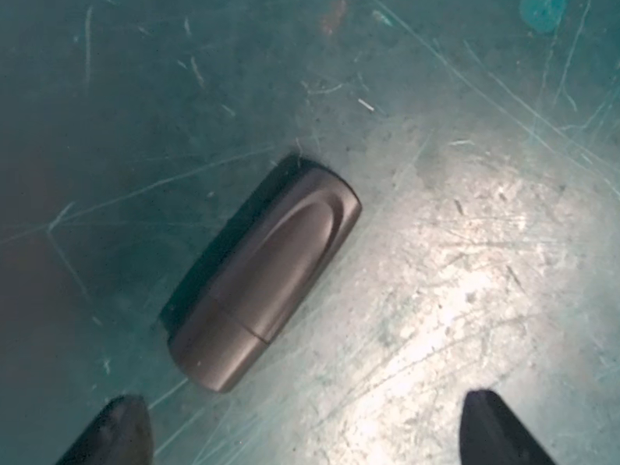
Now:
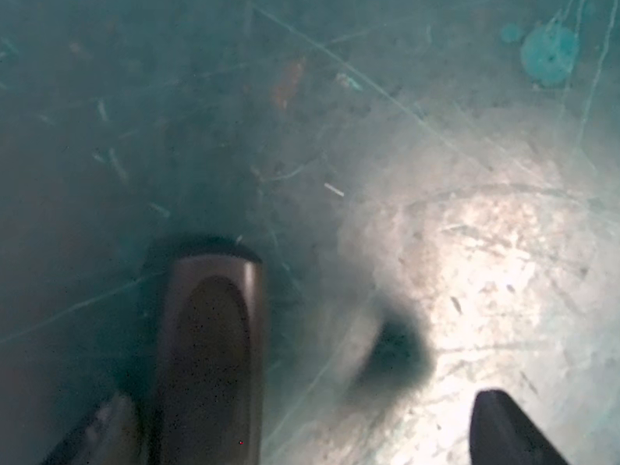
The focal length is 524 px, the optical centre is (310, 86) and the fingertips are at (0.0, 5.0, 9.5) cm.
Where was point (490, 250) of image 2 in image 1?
[487, 165]
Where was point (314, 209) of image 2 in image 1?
[349, 119]
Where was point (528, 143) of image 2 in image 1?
[522, 79]
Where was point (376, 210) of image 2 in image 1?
[399, 124]
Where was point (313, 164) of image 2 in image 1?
[351, 82]
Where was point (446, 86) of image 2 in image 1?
[459, 28]
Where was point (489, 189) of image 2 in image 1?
[489, 114]
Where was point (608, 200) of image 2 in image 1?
[584, 131]
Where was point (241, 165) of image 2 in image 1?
[293, 79]
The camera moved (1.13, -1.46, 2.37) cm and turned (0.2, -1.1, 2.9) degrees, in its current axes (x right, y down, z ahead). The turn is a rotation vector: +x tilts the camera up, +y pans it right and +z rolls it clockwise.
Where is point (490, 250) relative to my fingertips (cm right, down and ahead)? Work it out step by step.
In image 1: (487, 165)
Lens distortion: small
Corrected for the turn = (487, 165) rotated by (-0.2, 1.1, -2.9) degrees = (502, 158)
Disparity in y = 158 - 250 = -92 px
Pixels from centre = 158 - 86 = 72 px
Depth = (focal length * move down - pixels from centre * move ahead) / disparity = (524 * (-1.46) - 72 * 2.37) / (-92) = (-765.04 - 170.64) / (-92) = -935.68 / (-92) = 10.2 cm
Right of the camera: about 3.5 cm
Down from the camera: about 3.0 cm
From the fingertips = (right, down, depth) - fingertips = (3.5, 3.0, 10.2) - (0.0, 5.0, 9.5) = (3.5, -2.0, 0.7) cm
Between the fingers? no
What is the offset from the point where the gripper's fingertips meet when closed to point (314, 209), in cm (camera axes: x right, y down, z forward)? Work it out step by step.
In image 1: (349, 119)
Lens distortion: small
Corrected for the turn = (349, 119) rotated by (-0.2, 1.1, -2.9) degrees = (361, 119)
Disparity in y = 119 - 209 = -90 px
Pixels from centre = 119 - 86 = 33 px
Depth = (focal length * move down - pixels from centre * move ahead) / disparity = (524 * (-1.46) - 33 * 2.37) / (-90) = (-765.04 - 78.21) / (-90) = -843.25 / (-90) = 9.4 cm
Right of the camera = (x - centre x) * depth / focal length = (314 - 310) * 9.4 / 524 = 0.1 cm
Down from the camera = (y - centre y) * depth / focal length = (209 - 86) * 9.4 / 524 = 2.2 cm
From the fingertips = (right, down, depth) - fingertips = (0.1, 2.2, 9.4) - (0.0, 5.0, 9.5) = (0.1, -2.8, -0.1) cm
Between the fingers? no
